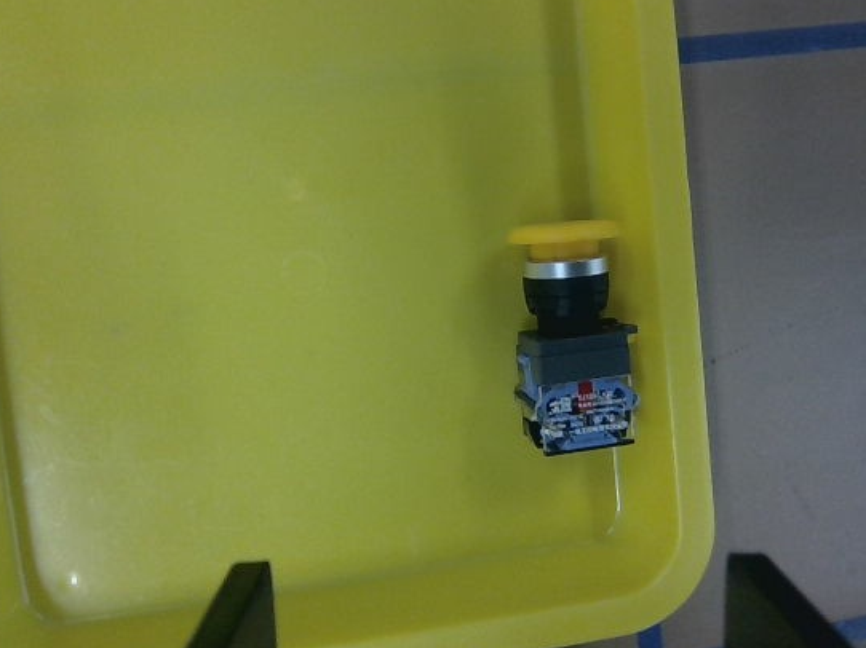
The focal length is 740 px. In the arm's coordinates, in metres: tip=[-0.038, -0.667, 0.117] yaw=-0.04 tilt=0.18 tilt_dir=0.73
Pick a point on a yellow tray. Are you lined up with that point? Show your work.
Yellow tray: pixel (246, 243)
Going straight down, the gripper lands at: (432, 470)
Offset right in the picture: about -0.063 m
Offset up in the picture: about 0.083 m
Picture right, in the arm's axes = (cos(yaw), sin(yaw)) = (cos(-0.04), sin(-0.04)) = (0.999, -0.040)
Picture up, in the arm's axes = (-sin(yaw), cos(yaw)) = (0.040, 0.999)
Move = offset right * picture right + offset up * picture up = -0.063 * (0.999, -0.040) + 0.083 * (0.040, 0.999) = (-0.060, 0.085) m
Target = tip + move = (-0.038, -0.667) + (-0.060, 0.085) = (-0.098, -0.582) m
Length of the move = sqrt((-0.060)^2 + 0.085^2) = 0.104 m
Lined up (within 0.02 m)? 0.104 >= 0.02, so no
